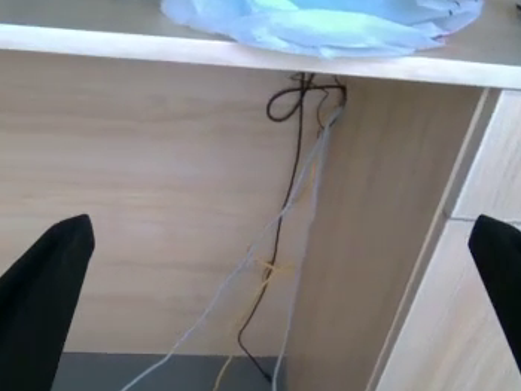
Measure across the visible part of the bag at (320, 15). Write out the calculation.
Real size ~ 25.8 cm
Opposite edges: (165, 15), (478, 15)
Apparent size = 478 - 165 = 313 px
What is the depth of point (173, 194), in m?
0.975
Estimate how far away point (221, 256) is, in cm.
107.2
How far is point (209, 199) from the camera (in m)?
0.983
